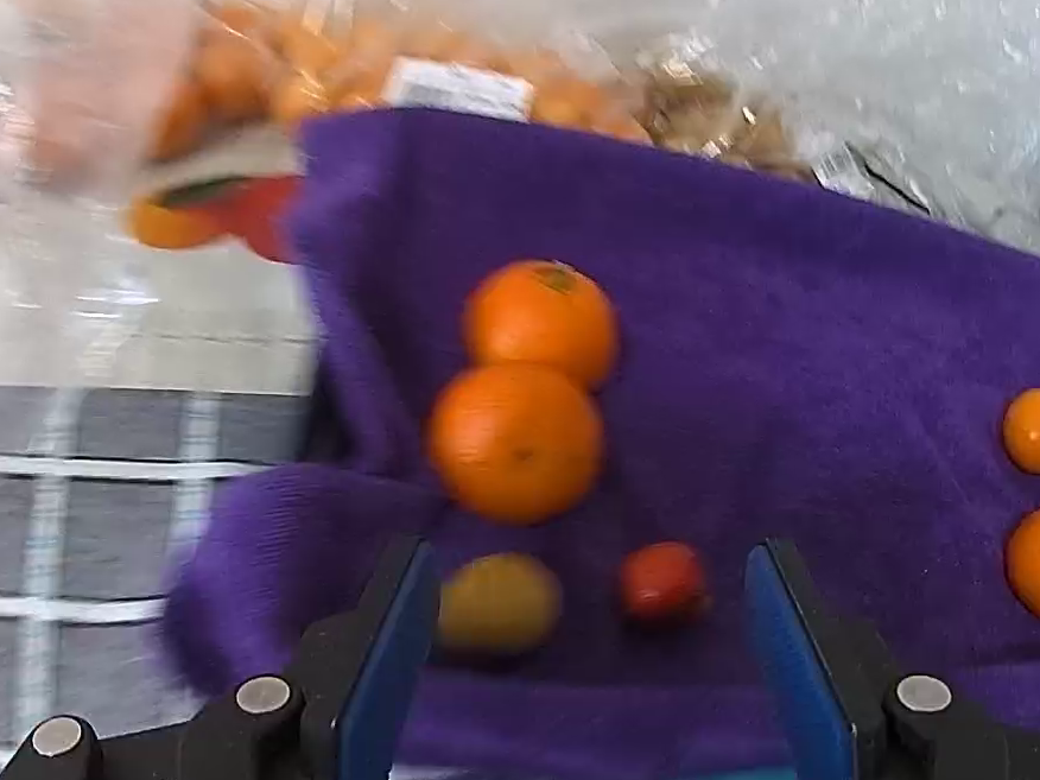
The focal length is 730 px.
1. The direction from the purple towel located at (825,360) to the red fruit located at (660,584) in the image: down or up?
down
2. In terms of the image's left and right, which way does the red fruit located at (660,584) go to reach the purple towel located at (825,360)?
right
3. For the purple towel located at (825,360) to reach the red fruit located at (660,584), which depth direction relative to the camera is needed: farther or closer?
closer
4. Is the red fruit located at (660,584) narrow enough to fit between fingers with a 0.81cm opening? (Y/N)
N
